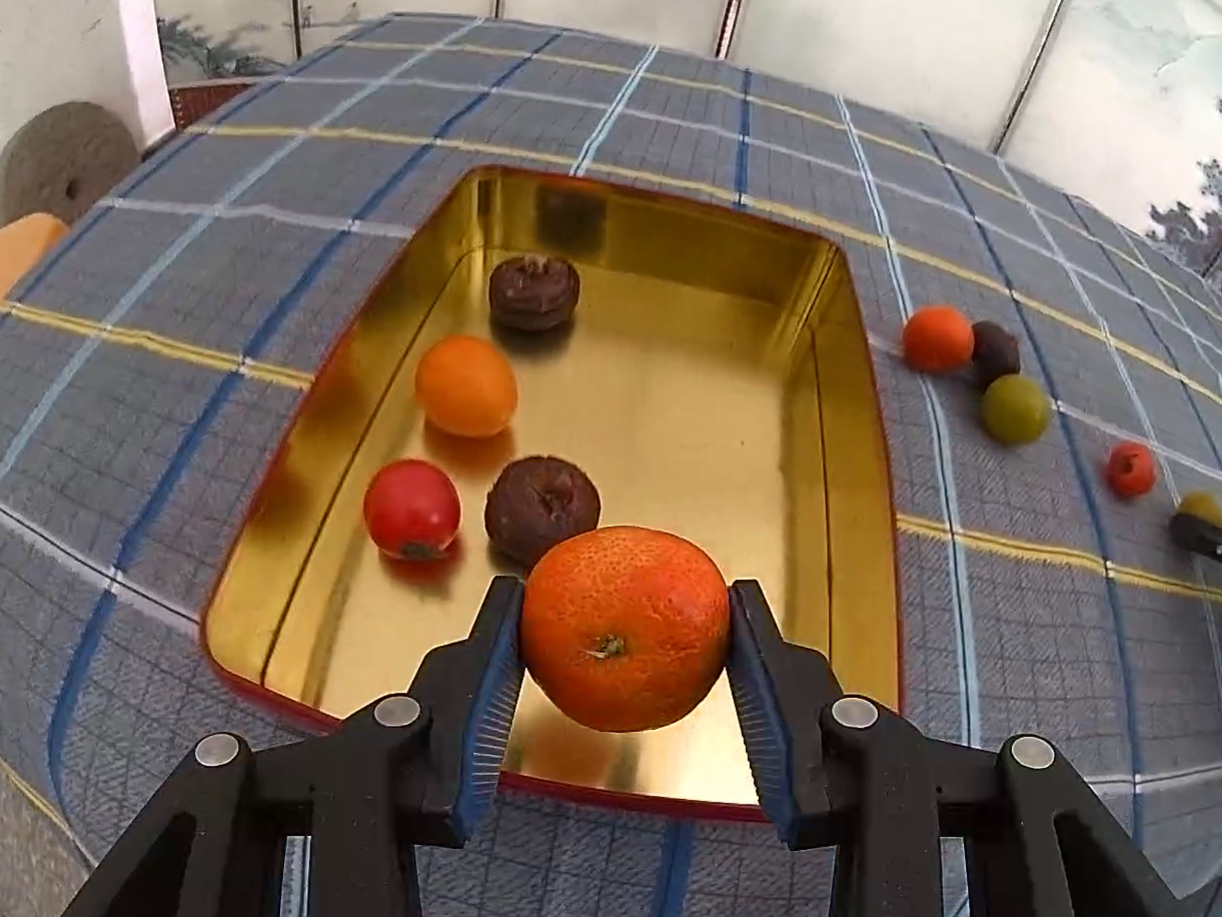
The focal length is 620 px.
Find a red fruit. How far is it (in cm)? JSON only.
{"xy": [412, 510], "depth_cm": 17.2}
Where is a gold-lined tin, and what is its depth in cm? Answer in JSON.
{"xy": [870, 518], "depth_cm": 18.3}
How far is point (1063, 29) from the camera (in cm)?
62.0
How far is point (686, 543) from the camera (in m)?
0.112
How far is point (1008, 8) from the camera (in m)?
0.636
